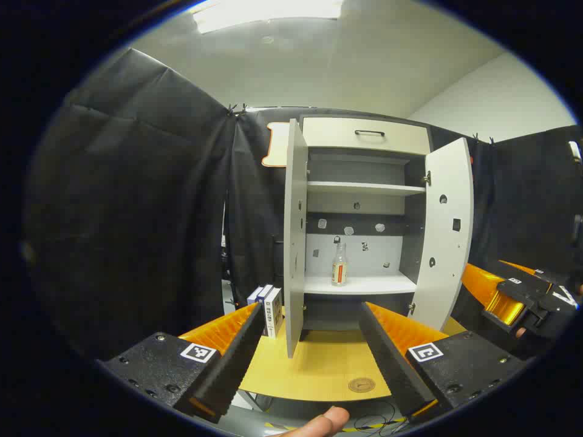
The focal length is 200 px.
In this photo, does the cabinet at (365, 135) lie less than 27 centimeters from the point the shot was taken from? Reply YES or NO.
NO.
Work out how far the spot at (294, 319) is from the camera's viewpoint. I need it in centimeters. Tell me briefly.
About 48.0 centimeters.
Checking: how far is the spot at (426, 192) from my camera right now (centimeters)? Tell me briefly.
Approximately 57.4 centimeters.
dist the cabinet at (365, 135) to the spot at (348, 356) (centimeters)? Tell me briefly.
It's about 98.3 centimeters.
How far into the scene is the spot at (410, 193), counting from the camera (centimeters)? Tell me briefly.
Maybe 71.2 centimeters.
